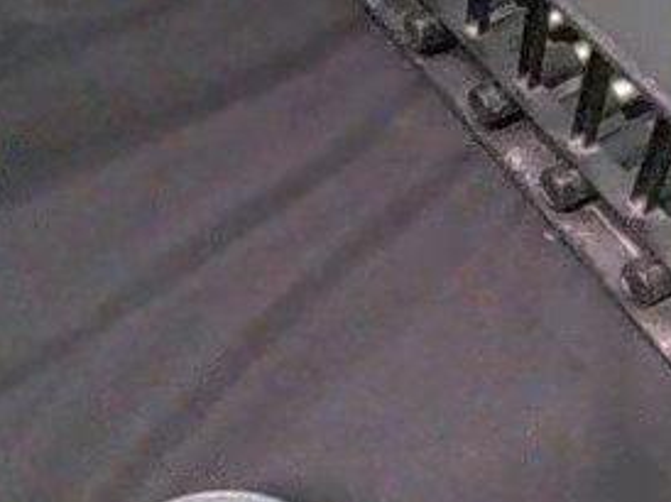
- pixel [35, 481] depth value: 21.5 centimetres.
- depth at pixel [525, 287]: 23.2 centimetres.
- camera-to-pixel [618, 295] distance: 22.5 centimetres.
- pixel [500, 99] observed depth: 24.7 centimetres.
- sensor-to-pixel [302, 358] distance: 22.7 centimetres.
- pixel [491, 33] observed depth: 25.4 centimetres.
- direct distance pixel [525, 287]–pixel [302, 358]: 5.6 centimetres.
